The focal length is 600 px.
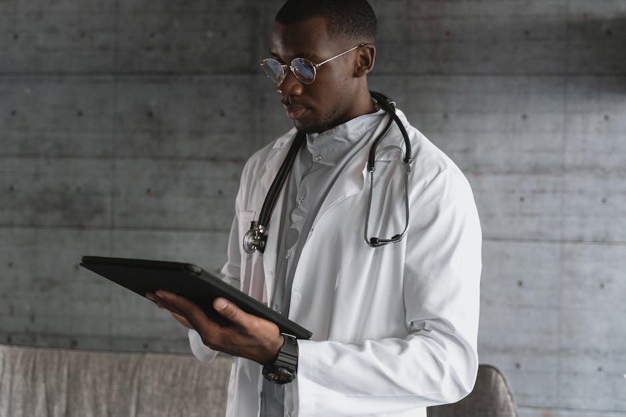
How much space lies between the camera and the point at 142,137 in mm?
3357

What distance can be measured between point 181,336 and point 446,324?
245 centimetres

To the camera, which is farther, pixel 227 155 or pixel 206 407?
pixel 227 155

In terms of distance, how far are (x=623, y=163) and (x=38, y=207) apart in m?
3.20

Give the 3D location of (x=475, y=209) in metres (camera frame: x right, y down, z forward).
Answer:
(0.34, 0.00, 1.25)

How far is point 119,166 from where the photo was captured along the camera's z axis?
338 centimetres

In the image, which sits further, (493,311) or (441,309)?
(493,311)

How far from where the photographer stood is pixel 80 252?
3.40 m

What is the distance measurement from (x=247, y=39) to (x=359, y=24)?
6.44 ft

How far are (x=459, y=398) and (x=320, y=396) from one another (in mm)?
286

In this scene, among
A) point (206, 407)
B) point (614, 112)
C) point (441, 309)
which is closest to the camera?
point (441, 309)

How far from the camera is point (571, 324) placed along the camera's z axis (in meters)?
3.09

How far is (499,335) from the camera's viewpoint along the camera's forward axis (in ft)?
10.3

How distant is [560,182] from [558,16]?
85 cm

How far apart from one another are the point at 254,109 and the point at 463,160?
1.16 metres

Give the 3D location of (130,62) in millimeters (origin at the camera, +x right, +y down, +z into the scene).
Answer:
(-1031, -826, 3369)

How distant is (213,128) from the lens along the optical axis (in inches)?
130

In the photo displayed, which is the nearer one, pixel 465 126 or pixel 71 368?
pixel 71 368

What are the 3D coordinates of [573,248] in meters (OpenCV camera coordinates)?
(1.35, 0.21, 3.09)

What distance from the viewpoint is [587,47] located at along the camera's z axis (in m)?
3.06

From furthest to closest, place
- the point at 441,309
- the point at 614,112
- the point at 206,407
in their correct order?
the point at 614,112 > the point at 206,407 > the point at 441,309

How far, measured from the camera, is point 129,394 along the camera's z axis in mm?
2430

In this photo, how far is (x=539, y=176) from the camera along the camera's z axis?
3092 mm
